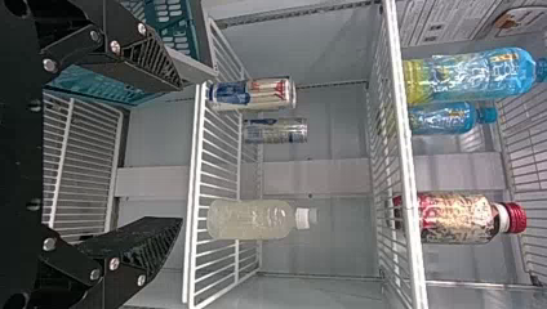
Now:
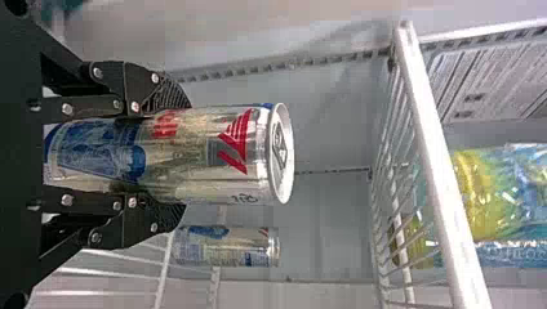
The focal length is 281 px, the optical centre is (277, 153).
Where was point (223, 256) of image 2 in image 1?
[275, 136]
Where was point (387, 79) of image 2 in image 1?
[379, 18]
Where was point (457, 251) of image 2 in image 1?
[398, 100]
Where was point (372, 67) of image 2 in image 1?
[370, 10]
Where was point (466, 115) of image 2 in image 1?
[432, 39]
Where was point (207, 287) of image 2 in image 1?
[255, 166]
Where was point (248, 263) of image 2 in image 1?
[290, 139]
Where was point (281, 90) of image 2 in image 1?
[312, 26]
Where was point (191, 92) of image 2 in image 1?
[253, 29]
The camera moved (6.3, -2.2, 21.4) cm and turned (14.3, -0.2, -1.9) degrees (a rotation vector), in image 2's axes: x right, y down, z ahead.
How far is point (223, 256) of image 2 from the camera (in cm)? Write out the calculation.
Same point in image 1: (275, 136)
Lens distortion: small
With the camera's turn undone = (275, 136) rotated by (-14.3, 0.2, 1.9) degrees = (275, 207)
Disparity in x = 275 - 223 = 52 px
Pixels from centre = 275 - 277 = -2 px
Depth = (focal length * move right - pixels from centre * move ahead) / disparity = (281 * 6.3 - (-2) * 21.4) / 52 = (1770.3 - (-42.8)) / 52 = 1813.1 / 52 = 34.9 cm
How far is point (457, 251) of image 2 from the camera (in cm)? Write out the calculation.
Same point in image 1: (398, 100)
Lens distortion: small
With the camera's turn undone = (398, 100) rotated by (-14.3, 0.2, 1.9) degrees = (398, 175)
Disparity in y = 175 - 251 = -76 px
Pixels from centre = 175 - 153 = 22 px
Depth = (focal length * move down - pixels from centre * move ahead) / disparity = (281 * (-2.2) - 22 * 21.4) / (-76) = (-618.2 - 470.8) / (-76) = -1089 / (-76) = 14.3 cm
